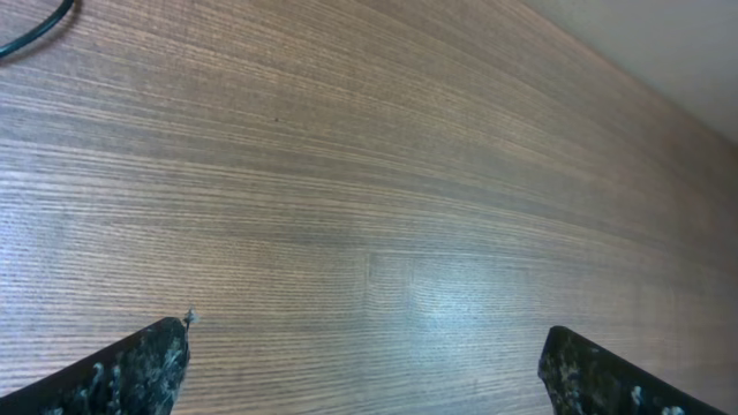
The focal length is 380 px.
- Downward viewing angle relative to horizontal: 57°
